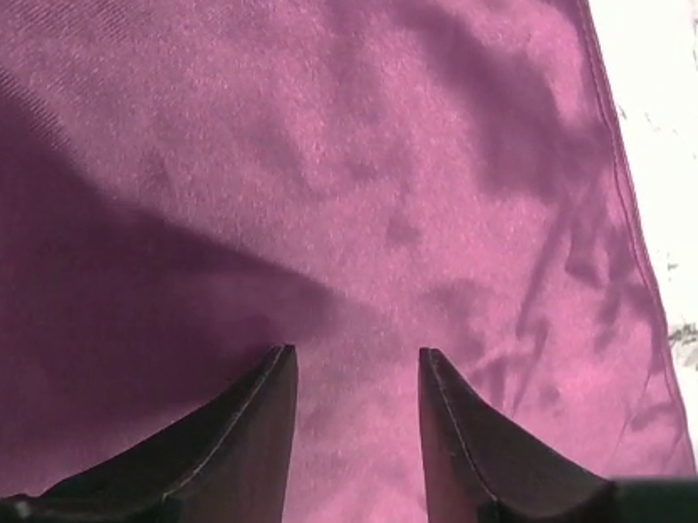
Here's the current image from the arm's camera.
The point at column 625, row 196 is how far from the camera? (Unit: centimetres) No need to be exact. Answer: Close to 21 centimetres.
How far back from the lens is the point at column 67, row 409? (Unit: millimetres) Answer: The camera is 126 millimetres from the point at column 67, row 409.
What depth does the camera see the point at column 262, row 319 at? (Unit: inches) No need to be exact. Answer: It's about 6 inches away.
